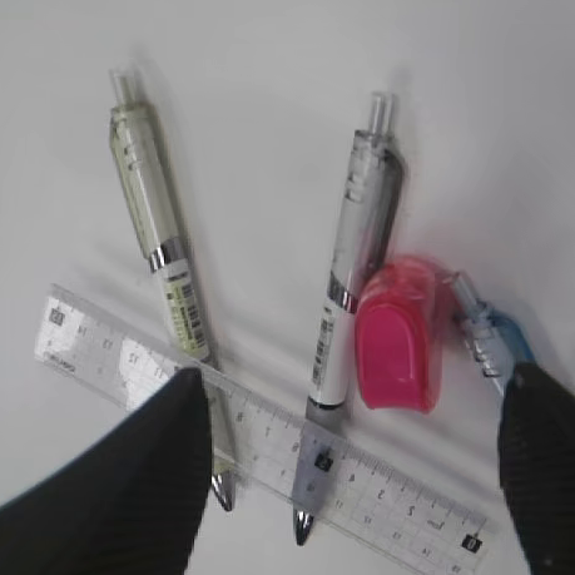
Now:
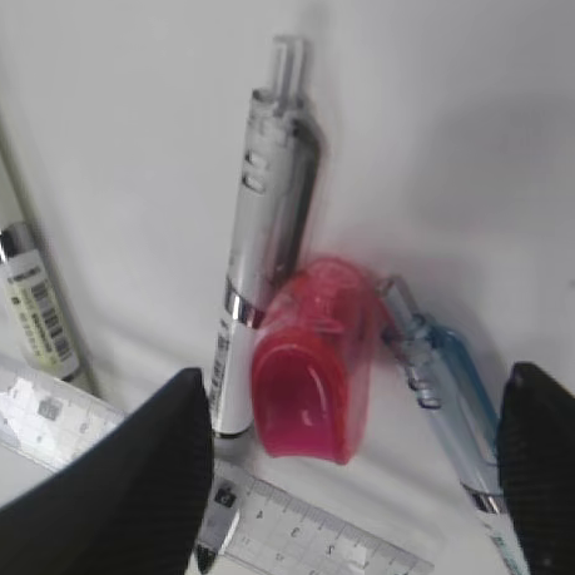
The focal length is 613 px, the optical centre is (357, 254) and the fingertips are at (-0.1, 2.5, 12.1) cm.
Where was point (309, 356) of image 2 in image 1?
[401, 314]
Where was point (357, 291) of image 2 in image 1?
[432, 281]
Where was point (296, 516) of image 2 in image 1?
[382, 479]
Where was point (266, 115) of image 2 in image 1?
[365, 146]
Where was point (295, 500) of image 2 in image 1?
[381, 463]
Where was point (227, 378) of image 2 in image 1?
[329, 355]
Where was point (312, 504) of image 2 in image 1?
[395, 467]
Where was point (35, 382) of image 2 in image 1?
[178, 363]
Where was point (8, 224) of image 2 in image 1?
[168, 238]
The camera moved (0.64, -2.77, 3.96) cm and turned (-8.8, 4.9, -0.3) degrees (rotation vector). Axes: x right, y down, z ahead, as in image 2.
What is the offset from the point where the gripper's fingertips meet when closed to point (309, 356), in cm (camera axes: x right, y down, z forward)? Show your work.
Match in image 1: (401, 314)
Lens distortion: small
Without the rotation = (401, 314) rotated by (8.8, -4.9, 0.3) degrees = (348, 220)
Shift in y = 220 - 356 = -136 px
Pixels from centre = 220 - 254 = -34 px
Depth = (focal length * move down - pixels from centre * move ahead) / shift = (613 * (-2.77) - (-34) * 3.96) / (-136) = (-1698.01 - (-134.64)) / (-136) = -1563.37 / (-136) = 11.5 cm
Right of the camera = (x - centre x) * depth / focal length = (309 - 357) * 11.5 / 613 = -0.9 cm
Down from the camera = (y - centre y) * depth / focal length = (356 - 254) * 11.5 / 613 = 1.9 cm
Offset = (right, down, depth) - fingertips = (-0.9, 1.9, 11.5) - (-0.1, 2.5, 12.1) = (-0.8, -0.6, -0.6) cm
Is that point where the fingertips would close? yes
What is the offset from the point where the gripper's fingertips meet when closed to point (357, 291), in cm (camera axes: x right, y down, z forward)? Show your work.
Match in image 1: (432, 281)
Lens distortion: small
Without the rotation = (432, 281) rotated by (8.8, -4.9, 0.3) degrees = (379, 187)
Shift in y = 187 - 291 = -104 px
Pixels from centre = 187 - 254 = -67 px
Depth = (focal length * move down - pixels from centre * move ahead) / shift = (613 * (-2.77) - (-67) * 3.96) / (-104) = (-1698.01 - (-265.32)) / (-104) = -1432.69 / (-104) = 13.8 cm
Right of the camera = (x - centre x) * depth / focal length = (357 - 357) * 13.8 / 613 = 0.0 cm
Down from the camera = (y - centre y) * depth / focal length = (291 - 254) * 13.8 / 613 = 0.8 cm
Offset = (right, down, depth) - fingertips = (0.0, 0.8, 13.8) - (-0.1, 2.5, 12.1) = (0.1, -1.7, 1.7) cm
Is that point where the fingertips would close? no
